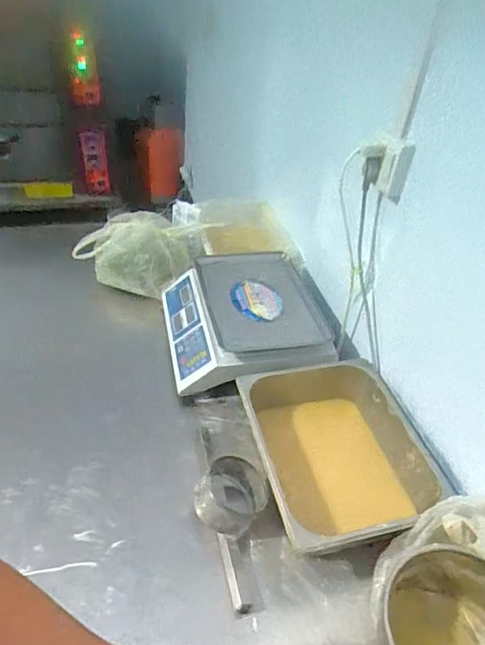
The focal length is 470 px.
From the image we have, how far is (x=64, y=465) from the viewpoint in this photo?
2.608ft

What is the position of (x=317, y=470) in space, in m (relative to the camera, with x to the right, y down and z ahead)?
(0.136, 0.268, 0.848)

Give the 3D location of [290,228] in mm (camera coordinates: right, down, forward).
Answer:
(126, -248, 1229)

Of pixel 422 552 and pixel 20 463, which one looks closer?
pixel 422 552

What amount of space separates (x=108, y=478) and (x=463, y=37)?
0.868 m

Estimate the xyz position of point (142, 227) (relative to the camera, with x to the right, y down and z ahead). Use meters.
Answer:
(-0.249, -0.238, 1.167)

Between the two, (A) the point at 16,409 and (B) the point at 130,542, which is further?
(A) the point at 16,409

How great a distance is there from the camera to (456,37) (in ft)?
2.198

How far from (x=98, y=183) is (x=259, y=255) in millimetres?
1864

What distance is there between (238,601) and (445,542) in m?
0.290

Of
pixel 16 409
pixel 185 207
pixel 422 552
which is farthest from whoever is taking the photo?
pixel 185 207

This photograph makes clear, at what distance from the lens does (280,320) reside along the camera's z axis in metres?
0.983

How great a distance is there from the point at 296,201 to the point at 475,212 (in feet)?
1.589

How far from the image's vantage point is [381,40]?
2.121ft

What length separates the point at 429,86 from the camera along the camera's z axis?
2.311 feet

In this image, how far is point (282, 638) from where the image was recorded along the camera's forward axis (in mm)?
634

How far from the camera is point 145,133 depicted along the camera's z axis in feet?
7.903

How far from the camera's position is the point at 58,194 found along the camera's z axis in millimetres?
2614

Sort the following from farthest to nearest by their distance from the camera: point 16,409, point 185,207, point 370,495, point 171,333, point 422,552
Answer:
point 185,207 > point 171,333 > point 16,409 > point 370,495 > point 422,552

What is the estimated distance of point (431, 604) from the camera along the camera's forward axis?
66.5 centimetres

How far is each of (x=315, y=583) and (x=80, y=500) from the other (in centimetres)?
38.6

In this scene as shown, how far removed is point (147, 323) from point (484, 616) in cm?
85.4

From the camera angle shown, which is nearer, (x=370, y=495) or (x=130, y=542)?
(x=130, y=542)
